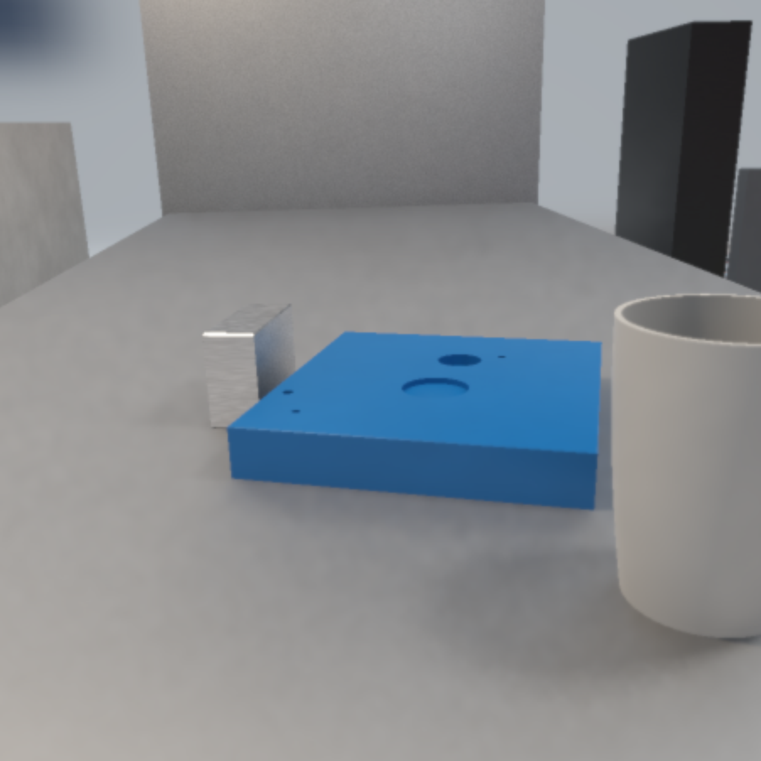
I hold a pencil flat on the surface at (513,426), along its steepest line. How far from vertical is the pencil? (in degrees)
90
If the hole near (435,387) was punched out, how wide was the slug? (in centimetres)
3.3
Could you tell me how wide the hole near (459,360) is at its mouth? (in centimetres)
2.4
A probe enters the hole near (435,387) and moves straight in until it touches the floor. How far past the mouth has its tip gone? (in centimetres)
0.3
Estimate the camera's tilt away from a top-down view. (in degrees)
73
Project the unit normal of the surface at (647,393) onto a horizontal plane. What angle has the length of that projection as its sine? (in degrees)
88
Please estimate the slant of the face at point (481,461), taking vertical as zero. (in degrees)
0
